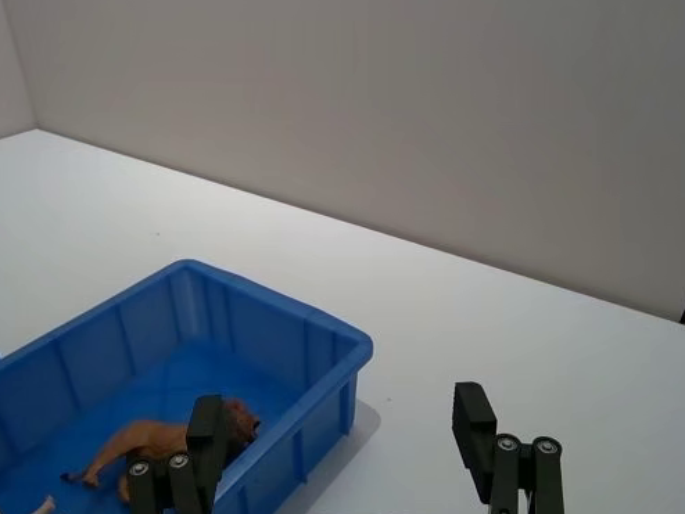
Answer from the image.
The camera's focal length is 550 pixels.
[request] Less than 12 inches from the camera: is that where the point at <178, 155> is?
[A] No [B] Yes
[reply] A
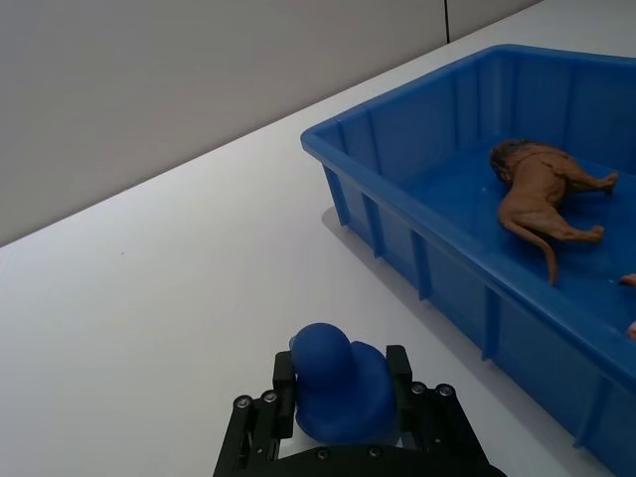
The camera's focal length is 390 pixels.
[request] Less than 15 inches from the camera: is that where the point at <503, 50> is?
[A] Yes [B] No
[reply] A
